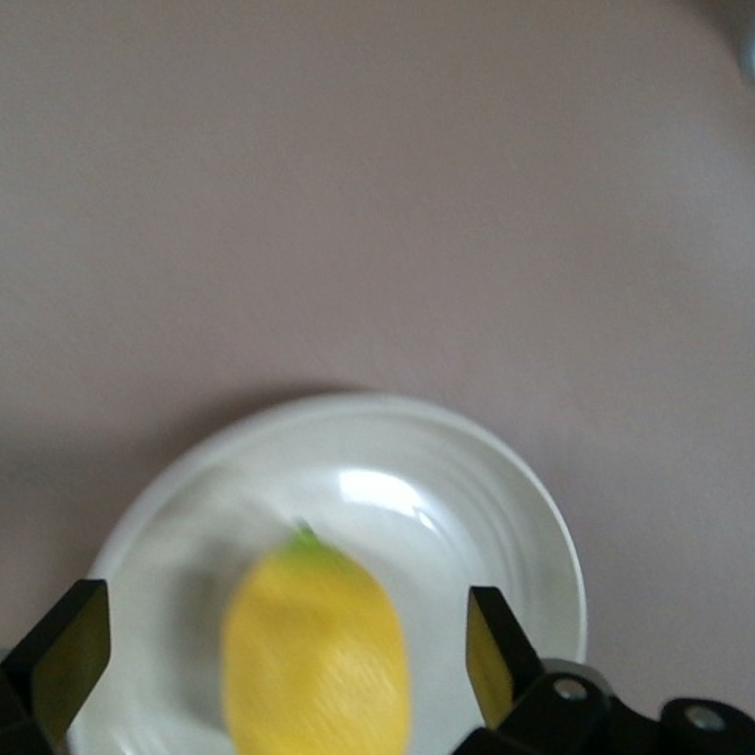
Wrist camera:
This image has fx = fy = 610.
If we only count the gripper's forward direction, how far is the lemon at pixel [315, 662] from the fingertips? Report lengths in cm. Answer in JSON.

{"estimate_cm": 2.4}

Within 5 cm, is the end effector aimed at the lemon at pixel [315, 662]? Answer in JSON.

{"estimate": true}

